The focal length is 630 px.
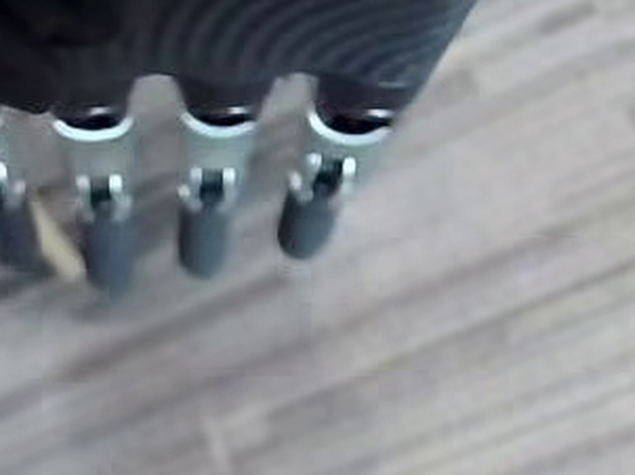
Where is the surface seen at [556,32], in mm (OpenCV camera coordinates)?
(228, -193, 714)

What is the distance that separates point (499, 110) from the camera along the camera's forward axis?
0.691m

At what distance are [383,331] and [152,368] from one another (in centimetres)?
23.8

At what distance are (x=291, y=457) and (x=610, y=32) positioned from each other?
0.512 metres

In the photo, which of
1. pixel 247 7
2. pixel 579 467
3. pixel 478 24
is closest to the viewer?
pixel 247 7

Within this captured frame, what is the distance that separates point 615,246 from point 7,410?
0.624m

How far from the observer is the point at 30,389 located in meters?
0.640

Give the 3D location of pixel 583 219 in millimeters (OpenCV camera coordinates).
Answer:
(241, -11, 640)

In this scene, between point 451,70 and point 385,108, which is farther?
point 451,70

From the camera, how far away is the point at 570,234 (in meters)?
0.636

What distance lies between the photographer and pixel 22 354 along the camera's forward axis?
0.657 m

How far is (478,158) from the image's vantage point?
67.5cm

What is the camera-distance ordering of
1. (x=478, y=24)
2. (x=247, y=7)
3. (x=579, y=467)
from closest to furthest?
(x=247, y=7) → (x=579, y=467) → (x=478, y=24)

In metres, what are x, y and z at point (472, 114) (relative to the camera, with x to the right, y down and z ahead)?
(0.148, -0.116, 0.693)

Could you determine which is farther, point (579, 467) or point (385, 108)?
point (579, 467)

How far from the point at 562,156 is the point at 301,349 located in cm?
30.5

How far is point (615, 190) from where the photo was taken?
2.124ft

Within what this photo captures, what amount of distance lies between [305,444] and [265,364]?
89 millimetres

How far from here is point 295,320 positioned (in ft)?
2.086

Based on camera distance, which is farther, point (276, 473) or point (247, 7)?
point (276, 473)

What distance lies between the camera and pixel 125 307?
2.177 feet

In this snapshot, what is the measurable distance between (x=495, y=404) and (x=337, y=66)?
0.543 meters

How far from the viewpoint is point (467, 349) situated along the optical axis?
60.6 cm
